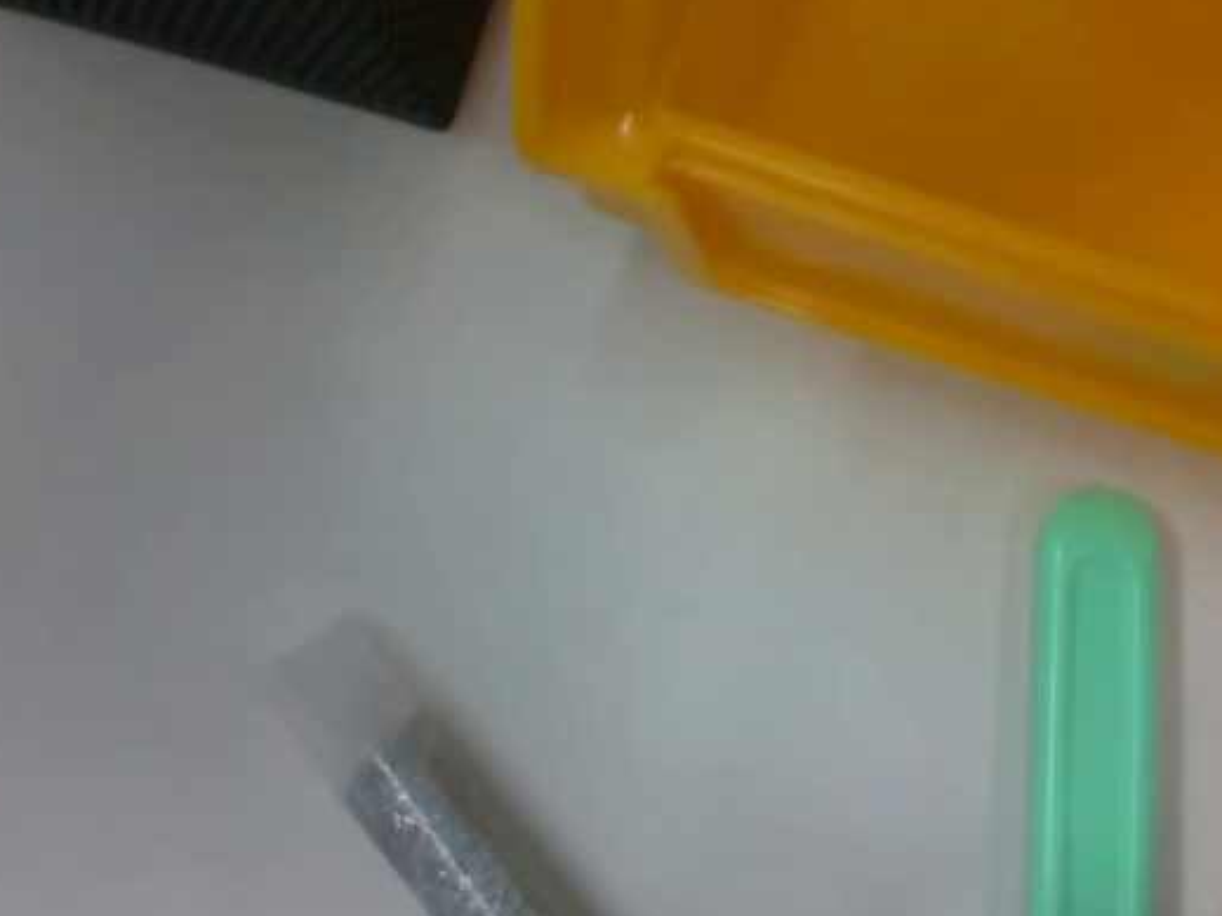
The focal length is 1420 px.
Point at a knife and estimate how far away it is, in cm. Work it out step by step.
Location: (1098, 742)
Edges: (1034, 744), (1157, 746)
Span in the image = sqrt((1157 - 1034)^2 + (746 - 744)^2) = 123 px
Actual span: about 1.6 cm
Distance from the camera = focal length * actual span / span in the image = 1420 * 1.6 / 123 = 18.5 cm
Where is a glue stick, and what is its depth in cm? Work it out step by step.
Location: (472, 877)
Edges: (403, 880), (510, 800)
Span in the image = sqrt((510 - 403)^2 + (880 - 800)^2) = 134 px
Actual span: about 1.7 cm
Distance from the camera = focal length * actual span / span in the image = 1420 * 1.7 / 134 = 18.0 cm
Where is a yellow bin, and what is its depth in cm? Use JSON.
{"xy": [954, 271], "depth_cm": 14.6}
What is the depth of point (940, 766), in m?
0.19
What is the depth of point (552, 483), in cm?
19.8
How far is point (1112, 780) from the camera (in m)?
0.19
